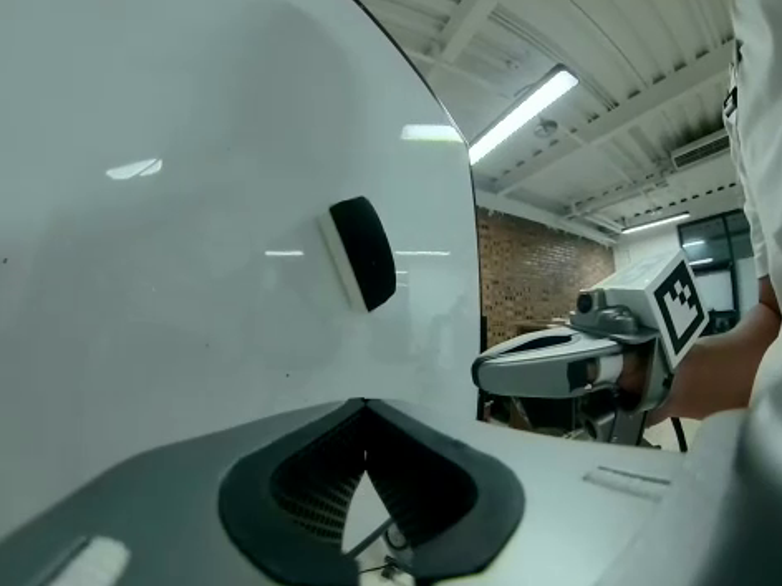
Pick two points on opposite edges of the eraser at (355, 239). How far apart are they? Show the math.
True span ~ 11.8 cm
Edge pixels: (341, 202), (382, 306)
Apparent span = sqrt((382 - 341)**2 + (306 - 202)**2) = 112 px
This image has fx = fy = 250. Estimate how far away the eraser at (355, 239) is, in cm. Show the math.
Depth = focal length * true span / apparent span = 250 * 11.8 / 112 = 26.3 cm
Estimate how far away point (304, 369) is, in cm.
21.8
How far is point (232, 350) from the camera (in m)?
0.17
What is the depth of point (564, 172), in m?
2.42
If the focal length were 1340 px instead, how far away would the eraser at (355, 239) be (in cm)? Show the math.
Depth = focal length * true span / apparent span = 1340 * 11.8 / 112 = 141.2 cm
